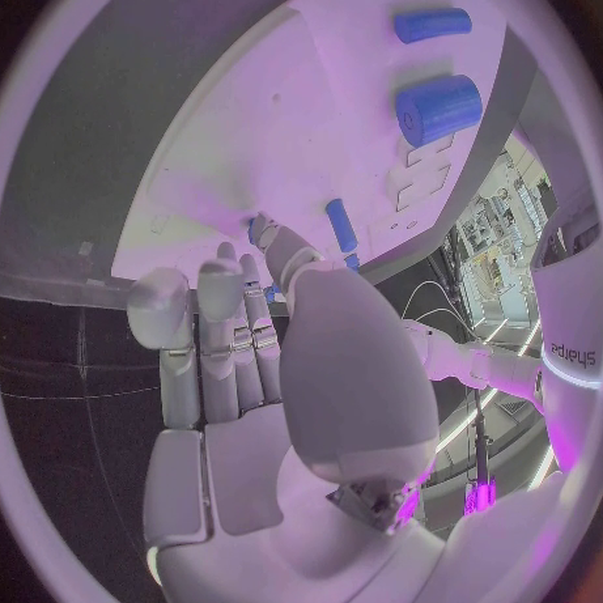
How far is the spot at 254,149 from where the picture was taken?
approx. 3.7 inches
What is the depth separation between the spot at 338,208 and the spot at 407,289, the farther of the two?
approx. 22.0 inches
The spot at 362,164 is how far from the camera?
approx. 5.3 inches
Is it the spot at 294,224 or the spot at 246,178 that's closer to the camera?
the spot at 246,178
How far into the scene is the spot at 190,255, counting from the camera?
approx. 6.6 inches
